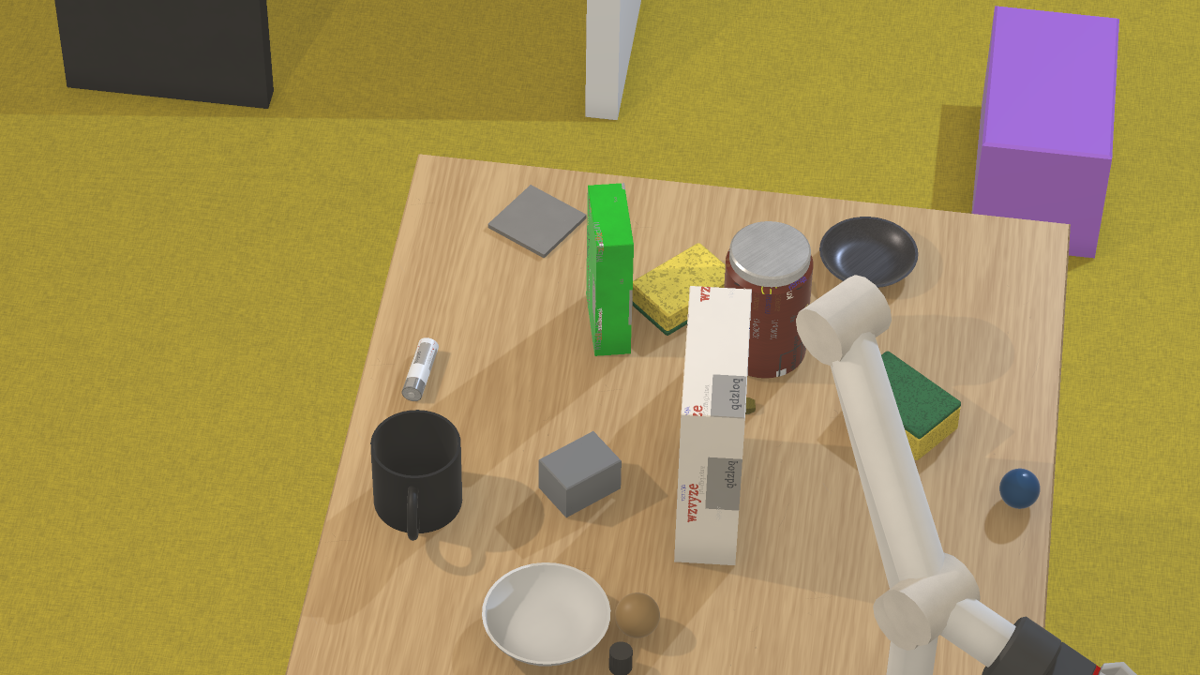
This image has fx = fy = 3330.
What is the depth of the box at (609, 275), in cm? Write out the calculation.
Actual size ≈ 18.1 cm
Edge pixels: (608, 355), (611, 184)
Apparent size = √((611 − 608)² + (355 − 184)²) = 171 px
Depth = focal length × actual size ÷ apparent size = 3330 × 18.1 ÷ 171 = 352.5 cm
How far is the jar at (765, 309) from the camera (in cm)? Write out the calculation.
Actual size ≈ 16.3 cm
Edge pixels: (760, 376), (772, 221)
Apparent size = √((772 − 760)² + (376 − 221)²) = 155 px
Depth = focal length × actual size ÷ apparent size = 3330 × 16.3 ÷ 155 = 350.2 cm
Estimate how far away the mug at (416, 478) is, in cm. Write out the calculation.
Actual size ≈ 12.2 cm
Edge pixels: (414, 410), (418, 533)
Apparent size = √((418 − 414)² + (533 − 410)²) = 123 px
Depth = focal length × actual size ÷ apparent size = 3330 × 12.2 ÷ 123 = 330.3 cm
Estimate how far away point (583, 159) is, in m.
4.902
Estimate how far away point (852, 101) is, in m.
4.994
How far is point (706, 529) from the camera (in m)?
3.187
